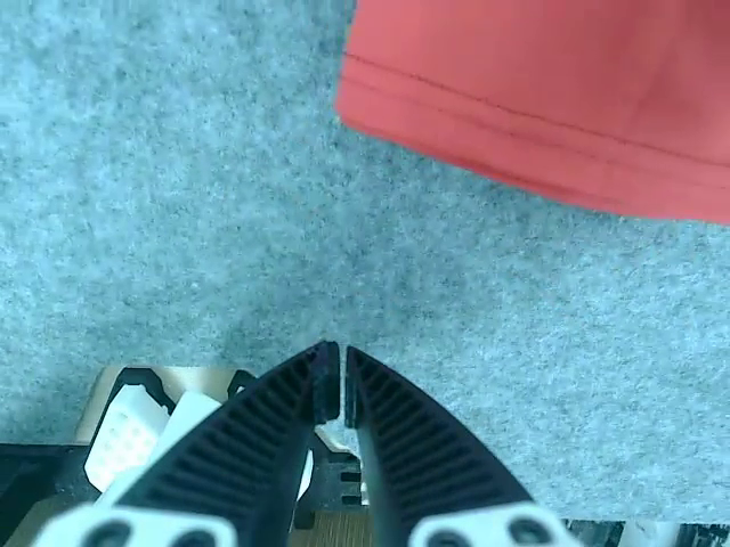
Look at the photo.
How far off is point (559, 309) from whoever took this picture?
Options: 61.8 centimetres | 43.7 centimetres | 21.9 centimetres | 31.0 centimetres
21.9 centimetres
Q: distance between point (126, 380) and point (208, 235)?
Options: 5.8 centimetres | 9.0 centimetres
9.0 centimetres
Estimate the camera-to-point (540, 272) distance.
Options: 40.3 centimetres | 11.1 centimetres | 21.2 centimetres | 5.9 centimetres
21.2 centimetres
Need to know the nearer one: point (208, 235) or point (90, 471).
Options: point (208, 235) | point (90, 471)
point (208, 235)
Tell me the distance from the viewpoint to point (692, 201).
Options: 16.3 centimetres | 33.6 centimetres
16.3 centimetres
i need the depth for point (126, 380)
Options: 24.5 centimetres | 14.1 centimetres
24.5 centimetres
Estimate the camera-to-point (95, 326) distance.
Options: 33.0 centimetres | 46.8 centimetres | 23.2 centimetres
23.2 centimetres
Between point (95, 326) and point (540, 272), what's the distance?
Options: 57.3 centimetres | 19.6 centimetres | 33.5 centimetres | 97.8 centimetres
19.6 centimetres
